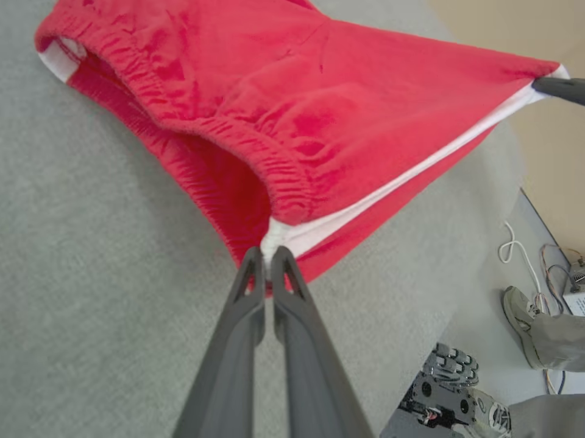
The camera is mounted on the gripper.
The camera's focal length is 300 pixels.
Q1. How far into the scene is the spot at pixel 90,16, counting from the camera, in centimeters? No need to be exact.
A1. 16 centimeters

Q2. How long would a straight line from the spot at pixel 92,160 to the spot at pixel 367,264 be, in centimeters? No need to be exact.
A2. 21 centimeters

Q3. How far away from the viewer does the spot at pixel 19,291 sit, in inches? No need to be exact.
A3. 5 inches

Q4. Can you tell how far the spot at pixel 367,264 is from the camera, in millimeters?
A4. 246 millimeters

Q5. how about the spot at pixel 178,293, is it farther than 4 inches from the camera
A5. yes

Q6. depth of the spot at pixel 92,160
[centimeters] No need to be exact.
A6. 16 centimeters

